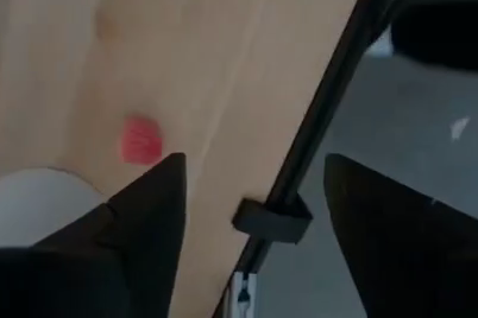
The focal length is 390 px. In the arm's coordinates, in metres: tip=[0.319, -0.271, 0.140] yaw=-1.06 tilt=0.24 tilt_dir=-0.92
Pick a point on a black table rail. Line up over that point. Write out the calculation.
Black table rail: pixel (338, 69)
Going straight down, the gripper lands at: (184, 69)
Error right in the picture ≈ 0.105 m
Error up in the picture ≈ -0.004 m
Picture right, in the arm's axes = (cos(yaw), sin(yaw)) = (cos(-1.06), sin(-1.06)) = (0.489, -0.872)
Picture up, in the arm's axes = (-sin(yaw), cos(yaw)) = (0.872, 0.489)
Move = error right * picture right + error up * picture up = 0.105 * (0.489, -0.872) + (-0.004) * (0.872, 0.489) = (0.048, -0.094) m
Goal = tip + move = (0.319, -0.271) + (0.048, -0.094) = (0.367, -0.365) m
Distance to move = sqrt(0.048^2 + (-0.094)^2) = 0.106 m
Lined up before the move (within 0.02 m)? 0.106 >= 0.02, so no
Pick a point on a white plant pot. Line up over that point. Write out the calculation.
White plant pot: pixel (27, 202)
Going straight down, the gripper lands at: (184, 69)
Error right in the picture ≈ -0.096 m
Error up in the picture ≈ -0.067 m
Picture right, in the arm's axes = (cos(yaw), sin(yaw)) = (cos(-1.06), sin(-1.06)) = (0.489, -0.872)
Picture up, in the arm's axes = (-sin(yaw), cos(yaw)) = (0.872, 0.489)
Move = error right * picture right + error up * picture up = -0.096 * (0.489, -0.872) + (-0.067) * (0.872, 0.489) = (-0.105, 0.051) m
Goal = tip + move = (0.319, -0.271) + (-0.105, 0.051) = (0.214, -0.220) m
Distance to move = sqrt((-0.105)^2 + 0.051^2) = 0.117 m
Lined up before the move (within 0.02 m)? 0.117 >= 0.02, so no
